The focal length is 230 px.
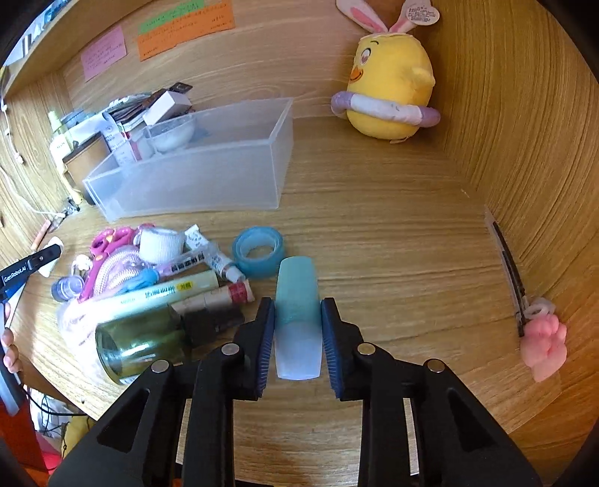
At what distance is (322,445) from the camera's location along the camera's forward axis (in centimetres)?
9.0

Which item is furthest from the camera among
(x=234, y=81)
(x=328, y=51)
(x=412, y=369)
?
(x=234, y=81)

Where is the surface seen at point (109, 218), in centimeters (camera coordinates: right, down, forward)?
(-26.1, -4.3, 24.5)

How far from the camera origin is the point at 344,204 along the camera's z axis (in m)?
0.216

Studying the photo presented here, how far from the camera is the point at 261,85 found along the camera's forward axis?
0.349m

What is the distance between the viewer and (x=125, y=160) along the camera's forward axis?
0.861 feet

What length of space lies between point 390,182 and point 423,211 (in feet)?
0.180

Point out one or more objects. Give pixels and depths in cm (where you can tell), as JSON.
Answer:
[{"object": "pink paw charm", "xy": [545, 345]}, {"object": "yellow plush chick", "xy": [389, 86], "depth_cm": 21.6}, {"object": "green glass bottle", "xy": [142, 345]}, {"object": "pale blue-green plastic tube", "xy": [298, 318], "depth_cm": 10.2}, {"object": "blue tape roll", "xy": [258, 251]}]

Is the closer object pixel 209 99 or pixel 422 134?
pixel 422 134

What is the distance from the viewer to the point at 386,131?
266 mm

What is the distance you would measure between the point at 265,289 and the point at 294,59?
39.3cm

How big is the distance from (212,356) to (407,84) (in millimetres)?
321

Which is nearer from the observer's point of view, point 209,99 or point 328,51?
point 328,51

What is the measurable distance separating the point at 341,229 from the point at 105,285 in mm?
213

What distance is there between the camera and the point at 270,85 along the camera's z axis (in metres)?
0.349

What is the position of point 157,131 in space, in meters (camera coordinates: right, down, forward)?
(-0.232, -0.198, 0.304)

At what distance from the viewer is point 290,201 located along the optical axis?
227mm

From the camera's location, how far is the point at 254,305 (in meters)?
0.156
